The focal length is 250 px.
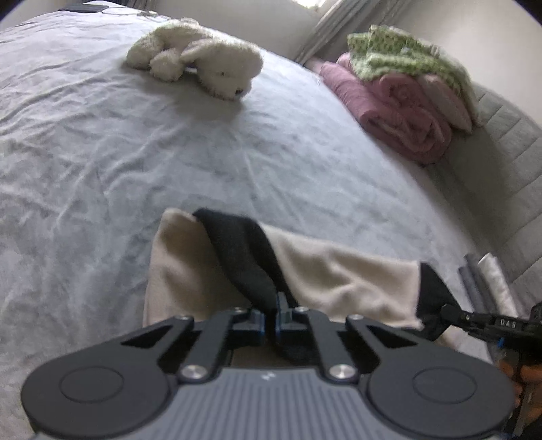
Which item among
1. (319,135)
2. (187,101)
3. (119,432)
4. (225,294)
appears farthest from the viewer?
(319,135)

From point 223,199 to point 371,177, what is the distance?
1.366 feet

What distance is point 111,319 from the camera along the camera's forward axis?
0.136 metres

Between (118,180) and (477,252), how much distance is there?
1067 mm

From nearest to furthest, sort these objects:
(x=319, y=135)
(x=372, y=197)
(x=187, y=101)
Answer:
(x=187, y=101)
(x=372, y=197)
(x=319, y=135)

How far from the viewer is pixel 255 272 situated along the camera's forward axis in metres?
0.155

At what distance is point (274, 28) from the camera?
1.679 meters

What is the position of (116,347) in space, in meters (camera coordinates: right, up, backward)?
(-0.048, -0.034, -0.064)

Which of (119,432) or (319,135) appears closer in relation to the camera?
(119,432)

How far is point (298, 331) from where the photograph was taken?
0.297 ft

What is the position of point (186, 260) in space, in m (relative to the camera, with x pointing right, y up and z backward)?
(-0.057, -0.015, -0.171)

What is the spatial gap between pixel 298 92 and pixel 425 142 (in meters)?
0.658

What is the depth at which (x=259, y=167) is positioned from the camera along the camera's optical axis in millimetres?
332

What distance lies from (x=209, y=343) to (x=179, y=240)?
0.117m

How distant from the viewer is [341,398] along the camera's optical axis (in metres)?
0.051

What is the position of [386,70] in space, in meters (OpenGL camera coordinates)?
(0.472, 0.672, -0.766)

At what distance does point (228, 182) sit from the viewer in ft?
0.926

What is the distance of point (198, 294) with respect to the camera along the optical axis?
0.161 m

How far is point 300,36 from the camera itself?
173.7 centimetres

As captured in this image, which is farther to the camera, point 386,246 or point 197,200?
point 386,246

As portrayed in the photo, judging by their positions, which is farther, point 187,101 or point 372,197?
point 372,197

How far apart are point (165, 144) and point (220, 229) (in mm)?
163

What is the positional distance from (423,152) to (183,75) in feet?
3.453
